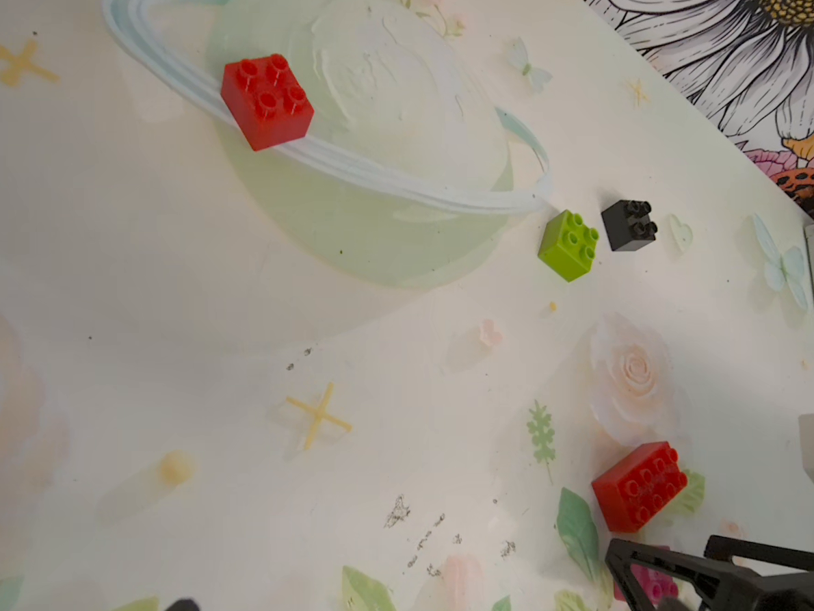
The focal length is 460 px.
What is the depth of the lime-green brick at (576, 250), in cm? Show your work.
Real span ≈ 4.0 cm
Edges: (547, 225), (592, 265)
Apparent span = √((592 − 547)² + (265 − 225)²) = 60 px
Depth = focal length × real span ÷ apparent span = 460 × 4.0 ÷ 60 = 30.7 cm
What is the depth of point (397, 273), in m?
0.26
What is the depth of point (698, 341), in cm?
39.9
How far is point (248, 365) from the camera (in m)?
0.21
